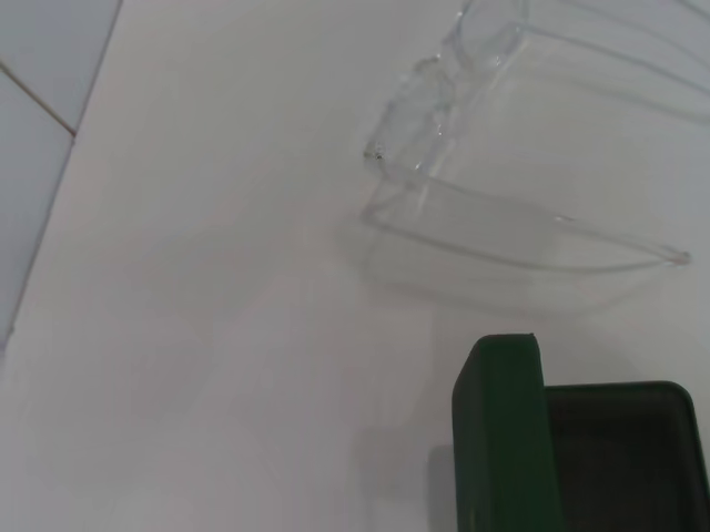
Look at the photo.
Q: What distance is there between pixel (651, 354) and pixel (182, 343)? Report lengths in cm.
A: 23
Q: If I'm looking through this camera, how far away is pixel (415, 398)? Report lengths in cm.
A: 31
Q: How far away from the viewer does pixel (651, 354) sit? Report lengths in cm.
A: 29
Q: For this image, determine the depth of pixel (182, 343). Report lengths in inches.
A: 14
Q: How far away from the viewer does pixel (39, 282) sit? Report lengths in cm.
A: 42
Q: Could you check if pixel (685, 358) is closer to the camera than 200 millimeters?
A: No
